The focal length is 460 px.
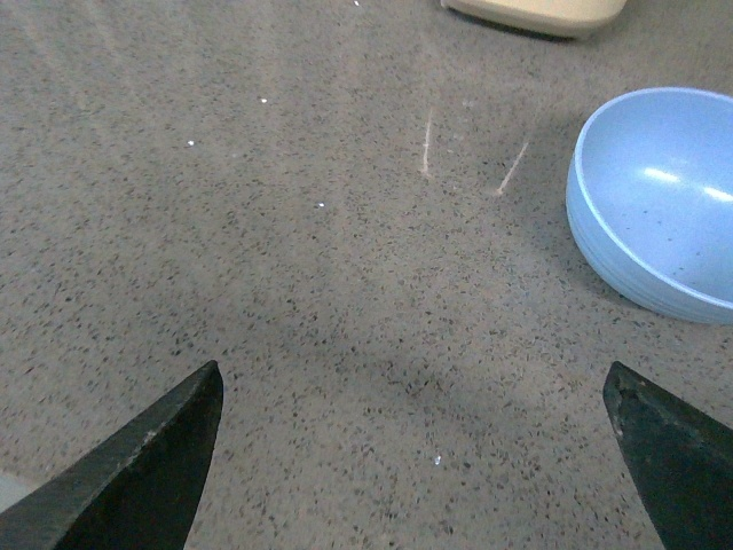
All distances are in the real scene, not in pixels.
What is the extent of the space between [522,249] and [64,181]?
0.911ft

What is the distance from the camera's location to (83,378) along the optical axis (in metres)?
0.219

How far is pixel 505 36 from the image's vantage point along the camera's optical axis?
1.181 ft

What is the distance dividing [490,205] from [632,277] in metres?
0.096

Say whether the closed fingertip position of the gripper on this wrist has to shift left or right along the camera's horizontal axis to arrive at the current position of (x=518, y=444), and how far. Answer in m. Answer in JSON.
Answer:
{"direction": "right", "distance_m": 0.061}

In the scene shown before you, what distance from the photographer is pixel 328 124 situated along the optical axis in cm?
30.6

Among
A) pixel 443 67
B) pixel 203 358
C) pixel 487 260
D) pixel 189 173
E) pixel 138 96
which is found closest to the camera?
pixel 203 358

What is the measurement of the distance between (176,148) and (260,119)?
2.26 inches

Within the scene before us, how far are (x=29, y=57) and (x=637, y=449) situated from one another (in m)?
0.433

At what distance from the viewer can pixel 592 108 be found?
1.058ft

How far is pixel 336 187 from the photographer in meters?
0.280

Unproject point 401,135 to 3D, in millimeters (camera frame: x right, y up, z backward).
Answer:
(23, 97, -303)

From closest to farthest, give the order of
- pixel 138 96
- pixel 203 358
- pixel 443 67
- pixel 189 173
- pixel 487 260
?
pixel 203 358, pixel 487 260, pixel 189 173, pixel 138 96, pixel 443 67

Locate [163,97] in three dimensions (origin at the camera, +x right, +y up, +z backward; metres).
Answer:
(-0.141, 0.128, -0.315)

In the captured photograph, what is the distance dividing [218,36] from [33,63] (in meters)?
0.133

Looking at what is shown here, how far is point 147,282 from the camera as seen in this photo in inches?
9.62

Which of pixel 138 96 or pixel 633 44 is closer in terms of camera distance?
pixel 138 96

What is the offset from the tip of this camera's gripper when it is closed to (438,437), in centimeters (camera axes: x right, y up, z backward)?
(2.4, -5.0, -10.8)

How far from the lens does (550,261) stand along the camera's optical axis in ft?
0.849

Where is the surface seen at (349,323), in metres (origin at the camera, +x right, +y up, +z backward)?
(-0.008, -0.022, -0.236)

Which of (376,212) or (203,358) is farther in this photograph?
(376,212)

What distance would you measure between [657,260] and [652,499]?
21.4 centimetres

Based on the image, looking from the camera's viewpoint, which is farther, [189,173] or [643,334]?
[189,173]

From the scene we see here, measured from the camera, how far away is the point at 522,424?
8.41 inches

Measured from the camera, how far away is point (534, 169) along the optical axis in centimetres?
29.2

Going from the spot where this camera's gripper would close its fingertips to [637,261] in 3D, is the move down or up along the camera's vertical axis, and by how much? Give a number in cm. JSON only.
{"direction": "up", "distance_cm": 3.0}

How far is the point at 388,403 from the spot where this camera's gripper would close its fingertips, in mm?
121
